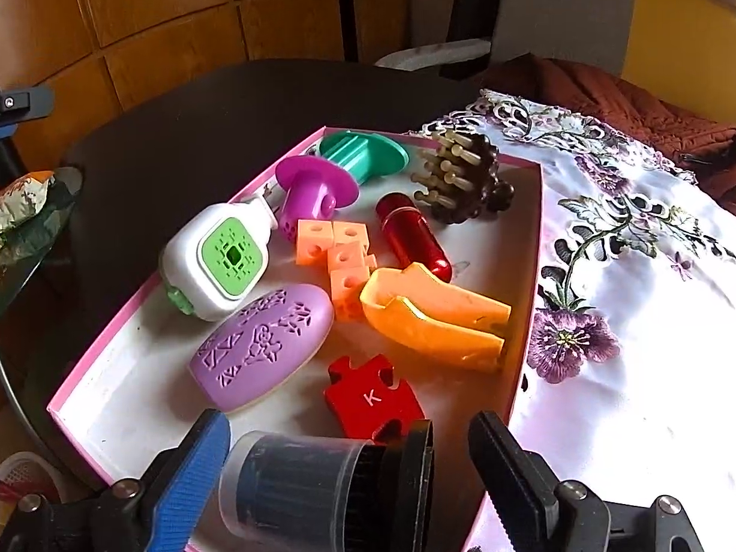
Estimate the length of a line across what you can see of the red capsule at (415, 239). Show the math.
Real size ~ 2.4 cm
Opposite edges: (393, 252), (430, 231)
Size in pixels = sqrt((430 - 393)**2 + (252 - 231)**2) = 43 px
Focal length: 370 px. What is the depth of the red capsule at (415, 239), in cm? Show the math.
Distance = focal length * real size / size in pixels = 370 * 2.4 / 43 = 20.7 cm
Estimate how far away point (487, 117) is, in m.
0.35
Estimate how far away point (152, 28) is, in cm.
59.0
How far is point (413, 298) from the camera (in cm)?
16.4
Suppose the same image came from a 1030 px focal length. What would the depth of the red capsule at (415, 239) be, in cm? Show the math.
Distance = focal length * real size / size in pixels = 1030 * 2.4 / 43 = 57.5 cm
